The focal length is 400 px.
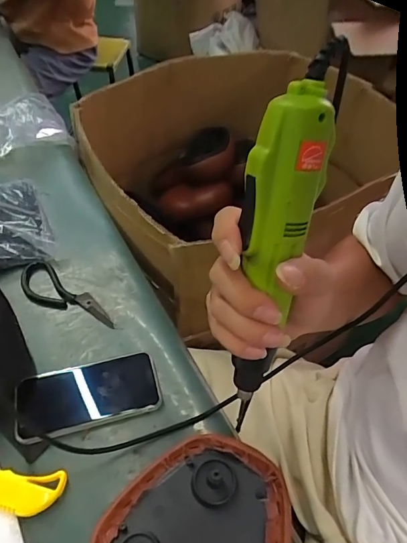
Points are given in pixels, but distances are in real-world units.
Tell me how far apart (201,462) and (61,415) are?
173mm

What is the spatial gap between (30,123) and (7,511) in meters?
0.709

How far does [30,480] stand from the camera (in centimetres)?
40.6

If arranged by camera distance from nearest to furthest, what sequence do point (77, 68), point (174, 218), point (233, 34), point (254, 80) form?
point (174, 218) → point (254, 80) → point (77, 68) → point (233, 34)

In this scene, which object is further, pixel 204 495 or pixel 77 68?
pixel 77 68

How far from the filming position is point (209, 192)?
980 mm

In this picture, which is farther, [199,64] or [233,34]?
[233,34]

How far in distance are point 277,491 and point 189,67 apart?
0.929m

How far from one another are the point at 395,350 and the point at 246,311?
249mm

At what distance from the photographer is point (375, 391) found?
1.477ft

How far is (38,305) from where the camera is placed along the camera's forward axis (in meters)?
0.565

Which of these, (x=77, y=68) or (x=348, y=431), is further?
(x=77, y=68)

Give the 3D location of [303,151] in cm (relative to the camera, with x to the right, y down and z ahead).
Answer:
(6.1, -7.3, 24.2)

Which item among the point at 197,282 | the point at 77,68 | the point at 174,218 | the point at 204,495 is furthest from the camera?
the point at 77,68

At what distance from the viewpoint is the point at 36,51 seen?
141.8cm

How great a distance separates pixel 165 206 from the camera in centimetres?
101.8

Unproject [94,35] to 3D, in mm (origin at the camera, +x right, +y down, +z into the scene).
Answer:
(-414, -899, 1522)

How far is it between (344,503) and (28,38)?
1.624 m

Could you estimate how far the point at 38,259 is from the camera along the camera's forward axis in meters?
0.611

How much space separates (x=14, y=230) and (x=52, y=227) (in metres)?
0.060

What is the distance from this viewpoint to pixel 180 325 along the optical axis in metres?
0.679

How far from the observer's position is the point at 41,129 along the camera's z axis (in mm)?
803

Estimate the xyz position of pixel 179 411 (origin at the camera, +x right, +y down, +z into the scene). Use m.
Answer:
(-0.028, 0.166, 0.473)
